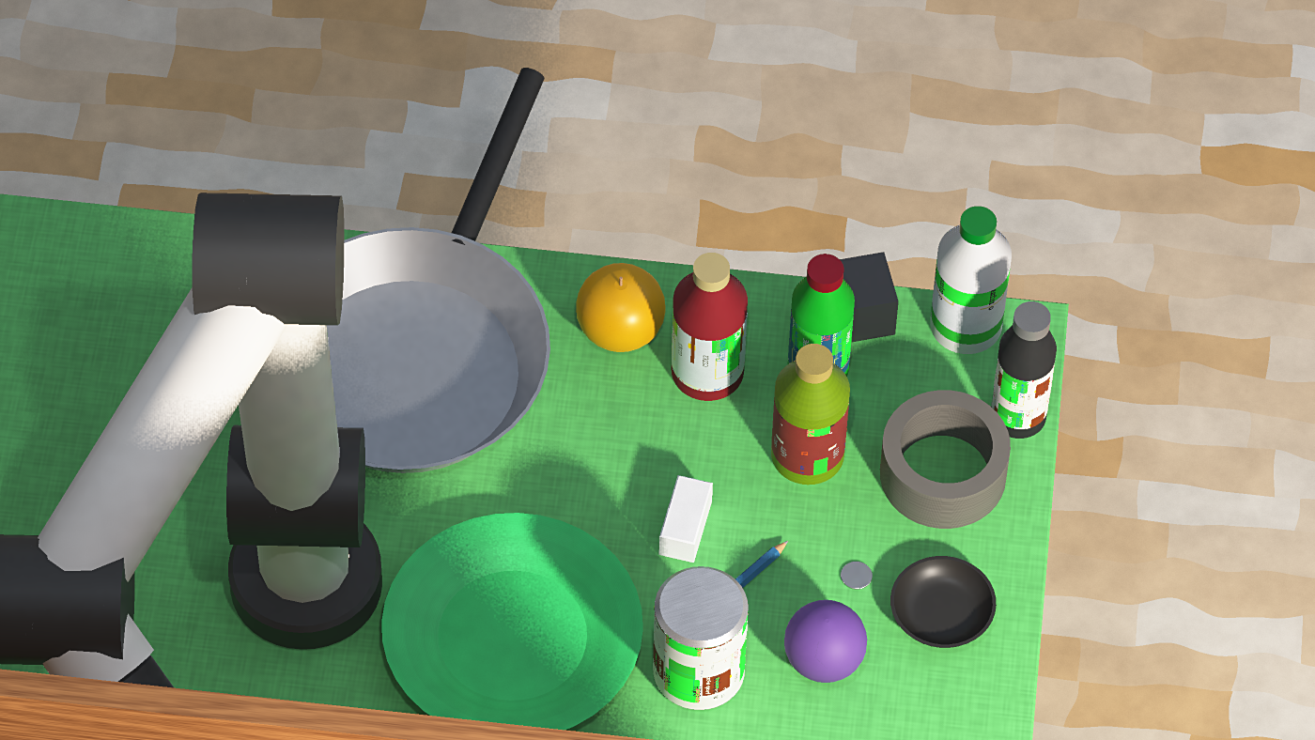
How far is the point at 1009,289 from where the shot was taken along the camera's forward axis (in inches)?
197.03

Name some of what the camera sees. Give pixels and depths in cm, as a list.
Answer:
- plate [512, 623]: 389.0 cm

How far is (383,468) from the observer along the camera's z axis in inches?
154.38

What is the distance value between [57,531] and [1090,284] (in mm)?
1787

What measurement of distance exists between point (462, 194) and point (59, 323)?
1.068 m

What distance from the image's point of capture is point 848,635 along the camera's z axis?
382.2cm

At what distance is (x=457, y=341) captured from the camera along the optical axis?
403.6 centimetres

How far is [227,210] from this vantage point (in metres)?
3.431

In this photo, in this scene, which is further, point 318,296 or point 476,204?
point 476,204

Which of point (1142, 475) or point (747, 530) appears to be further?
point (1142, 475)

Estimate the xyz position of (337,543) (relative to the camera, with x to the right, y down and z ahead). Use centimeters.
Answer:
(-25.1, 13.6, 376.4)

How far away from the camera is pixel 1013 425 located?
3.980m

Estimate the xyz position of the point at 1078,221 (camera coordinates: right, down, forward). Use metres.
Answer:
(0.444, -0.157, 5.053)

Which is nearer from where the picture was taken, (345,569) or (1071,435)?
(345,569)

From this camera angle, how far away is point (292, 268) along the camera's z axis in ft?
11.215

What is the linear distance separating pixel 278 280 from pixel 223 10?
1.808 m

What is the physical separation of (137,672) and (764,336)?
77.0cm

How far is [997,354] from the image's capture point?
3.935 meters
